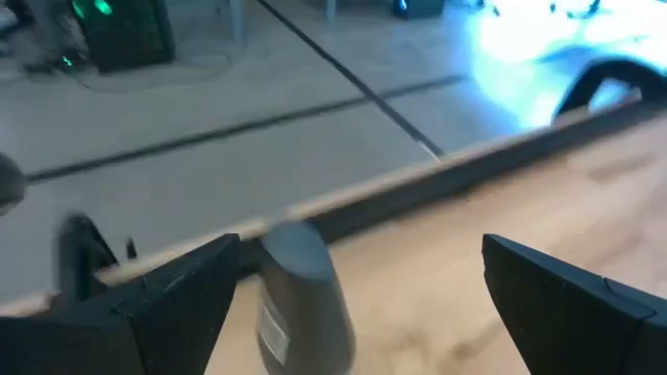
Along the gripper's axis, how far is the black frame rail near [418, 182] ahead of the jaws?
roughly 0.165m

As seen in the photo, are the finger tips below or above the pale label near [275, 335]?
above

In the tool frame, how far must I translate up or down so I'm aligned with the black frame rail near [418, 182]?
0.033m down

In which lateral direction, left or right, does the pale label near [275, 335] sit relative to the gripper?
left

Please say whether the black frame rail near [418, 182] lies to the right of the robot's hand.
yes

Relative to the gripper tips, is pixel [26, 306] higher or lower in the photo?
lower

